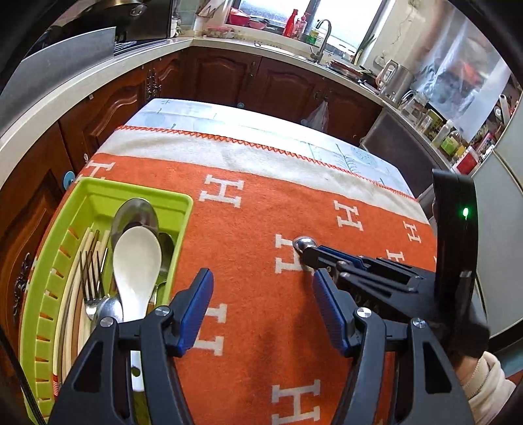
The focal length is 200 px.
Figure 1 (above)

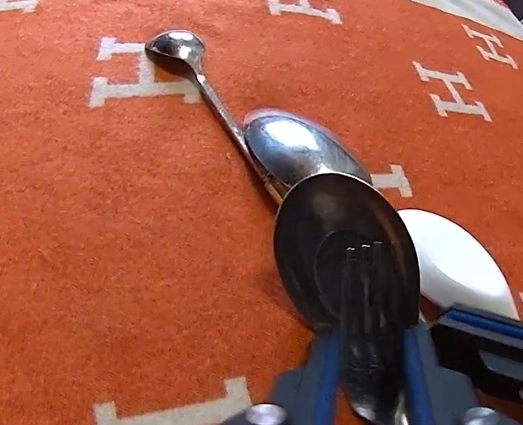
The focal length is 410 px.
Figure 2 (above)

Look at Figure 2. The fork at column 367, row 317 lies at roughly 11.2 centimeters from the camera.
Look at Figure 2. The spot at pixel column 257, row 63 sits 18.6 centimeters from the camera.
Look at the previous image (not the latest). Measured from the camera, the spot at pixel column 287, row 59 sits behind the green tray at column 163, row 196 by 57.8 centimeters.
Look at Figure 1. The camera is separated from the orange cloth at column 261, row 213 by 22.4 centimeters.
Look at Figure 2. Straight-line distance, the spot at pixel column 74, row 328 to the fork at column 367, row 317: 8.6 centimeters.
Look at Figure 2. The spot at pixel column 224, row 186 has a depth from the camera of 14.7 centimeters.
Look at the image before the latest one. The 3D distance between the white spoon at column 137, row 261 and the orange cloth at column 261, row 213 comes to 13.9 centimeters.
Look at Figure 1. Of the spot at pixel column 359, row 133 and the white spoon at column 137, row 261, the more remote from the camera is the spot at pixel column 359, row 133.
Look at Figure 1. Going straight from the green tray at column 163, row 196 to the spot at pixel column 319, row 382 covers 21.1 centimeters.
